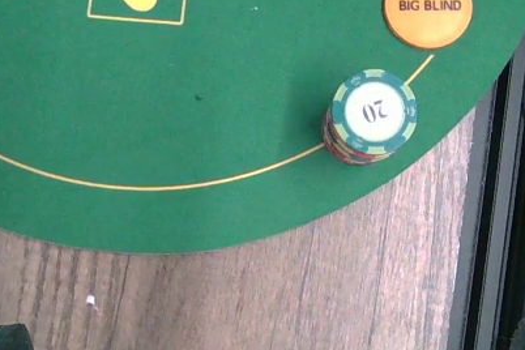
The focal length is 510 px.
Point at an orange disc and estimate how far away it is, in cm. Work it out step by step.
Location: (427, 3)
Opposite edges: (384, 6), (472, 6)
Apparent size = 472 - 384 = 88 px
Physical size ≈ 4.9 cm
Depth = focal length · physical size / apparent size = 510 · 4.9 / 88 = 28.4 cm
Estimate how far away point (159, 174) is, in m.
0.284
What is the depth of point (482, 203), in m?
0.295
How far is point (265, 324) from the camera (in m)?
0.278
